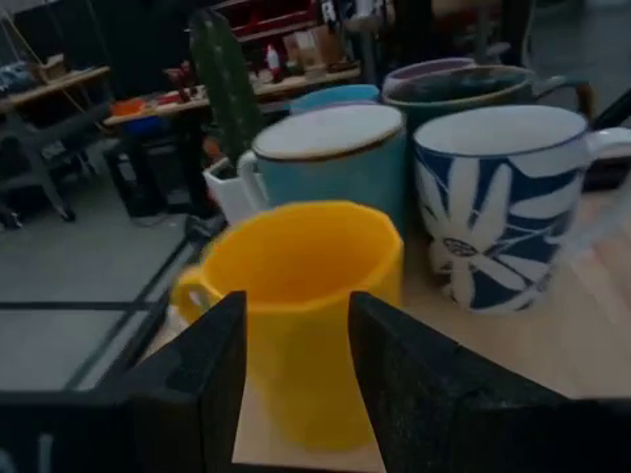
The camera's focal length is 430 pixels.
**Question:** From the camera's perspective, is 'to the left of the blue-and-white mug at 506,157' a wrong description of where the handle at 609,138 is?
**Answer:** yes

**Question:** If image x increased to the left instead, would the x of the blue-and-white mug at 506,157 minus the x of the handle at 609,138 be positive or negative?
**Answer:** positive

